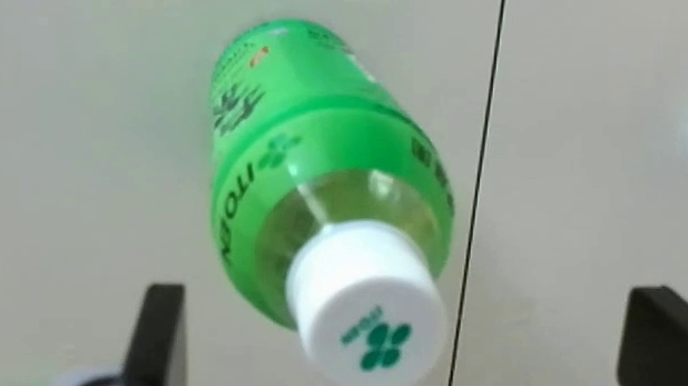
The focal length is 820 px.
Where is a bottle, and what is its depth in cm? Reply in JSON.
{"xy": [334, 206], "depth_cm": 19.5}
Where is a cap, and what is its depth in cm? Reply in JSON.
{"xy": [364, 297], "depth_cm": 16.9}
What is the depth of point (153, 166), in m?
0.367
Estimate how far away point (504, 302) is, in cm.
40.0
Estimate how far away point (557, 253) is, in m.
0.392
